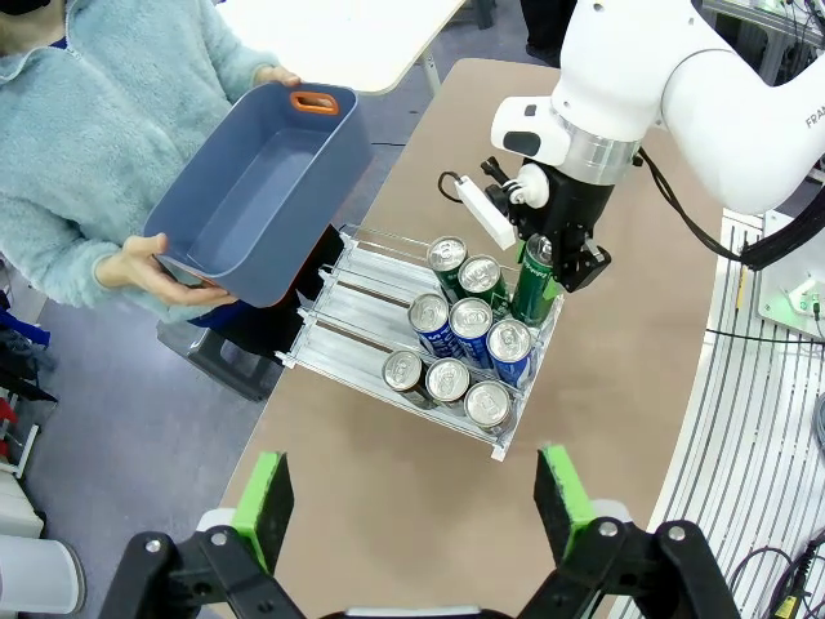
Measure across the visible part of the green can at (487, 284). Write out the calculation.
Real span ≈ 7.8 cm
Opposite edges: (465, 262), (508, 305)
Span in the image = sqrt((508 - 465)^2 + (305 - 262)^2) = 61 px
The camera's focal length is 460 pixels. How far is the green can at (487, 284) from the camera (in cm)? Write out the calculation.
Distance from the camera = focal length * real span / span in the image = 460 * 7.8 / 61 = 58.8 cm
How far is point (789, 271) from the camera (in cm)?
63.9
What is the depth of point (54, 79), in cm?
40.0
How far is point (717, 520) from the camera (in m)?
0.583
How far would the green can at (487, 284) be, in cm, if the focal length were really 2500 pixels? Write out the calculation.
Distance from the camera = focal length * real span / span in the image = 2500 * 7.8 / 61 = 319.7 cm
